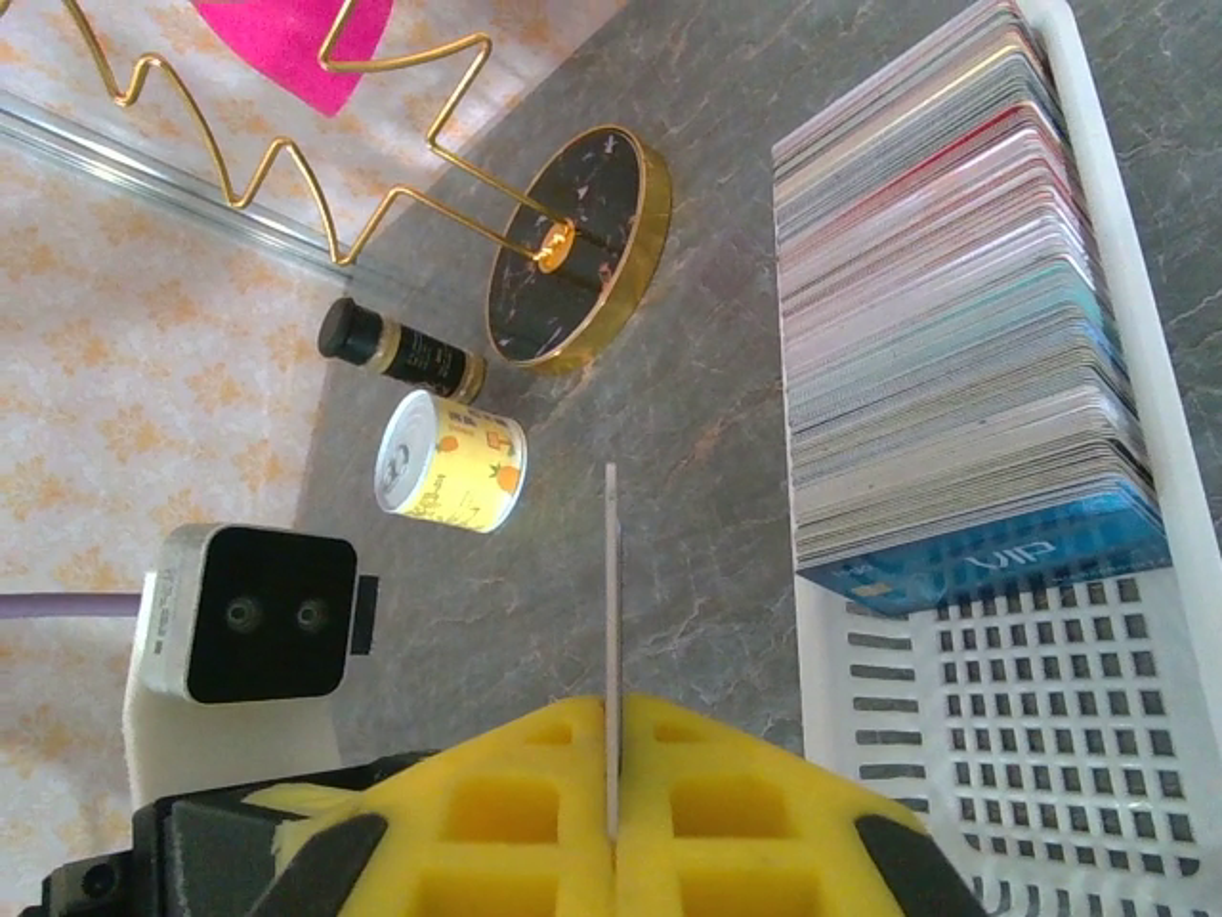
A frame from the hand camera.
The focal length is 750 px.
If the image were rotated 180 degrees, which side would the long white perforated plastic tray at x=1045, y=725 be on, left or right? Return JSON. -> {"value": "left"}
If the image were cropped to keep only x >= width / 2, would the part of the long white perforated plastic tray at x=1045, y=725 be cut out? Return JSON. -> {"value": "no"}
